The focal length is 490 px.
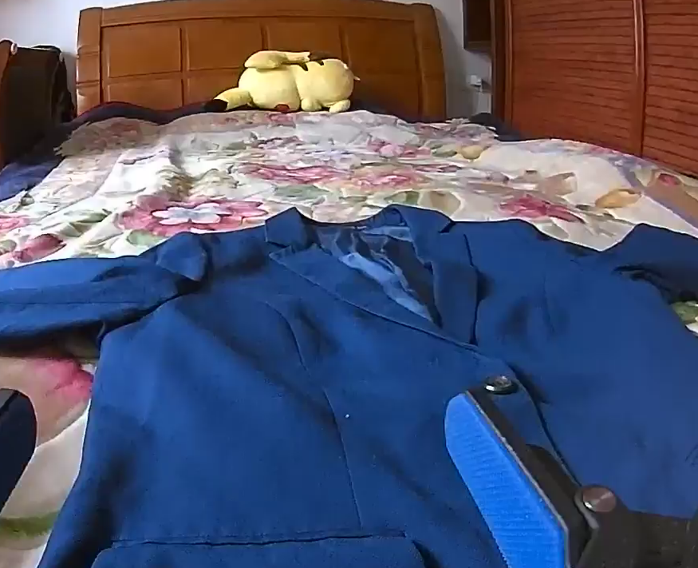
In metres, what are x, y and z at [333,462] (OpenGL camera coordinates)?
(-0.005, -0.084, -0.225)

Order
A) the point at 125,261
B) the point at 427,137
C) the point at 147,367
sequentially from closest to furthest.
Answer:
the point at 147,367
the point at 125,261
the point at 427,137

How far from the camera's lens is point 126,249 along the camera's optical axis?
50.9 centimetres

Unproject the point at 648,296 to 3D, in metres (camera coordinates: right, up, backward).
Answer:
(0.273, -0.015, -0.385)

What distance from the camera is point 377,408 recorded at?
0.27 metres

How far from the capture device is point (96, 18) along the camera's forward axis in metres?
1.46

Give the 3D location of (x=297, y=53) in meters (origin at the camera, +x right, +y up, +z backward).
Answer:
(-0.148, 0.768, -1.519)

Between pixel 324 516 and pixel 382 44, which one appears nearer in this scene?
pixel 324 516

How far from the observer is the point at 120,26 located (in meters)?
1.49

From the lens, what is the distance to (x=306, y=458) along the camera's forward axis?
0.740ft

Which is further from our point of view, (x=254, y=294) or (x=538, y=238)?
(x=538, y=238)

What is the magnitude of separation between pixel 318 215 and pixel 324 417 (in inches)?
17.43

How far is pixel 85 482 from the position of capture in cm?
18.8

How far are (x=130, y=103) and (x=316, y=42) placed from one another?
723 millimetres

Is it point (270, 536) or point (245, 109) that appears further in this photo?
point (245, 109)

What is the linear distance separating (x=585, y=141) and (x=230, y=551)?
4.561 ft

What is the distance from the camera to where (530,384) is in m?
0.30

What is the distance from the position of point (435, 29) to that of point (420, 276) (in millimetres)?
1705

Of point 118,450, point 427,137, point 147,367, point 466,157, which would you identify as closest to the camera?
point 118,450

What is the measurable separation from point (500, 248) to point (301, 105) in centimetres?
118.1

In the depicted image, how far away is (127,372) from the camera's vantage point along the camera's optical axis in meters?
0.27

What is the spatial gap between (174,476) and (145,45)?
1.76 m

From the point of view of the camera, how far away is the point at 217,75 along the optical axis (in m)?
1.62
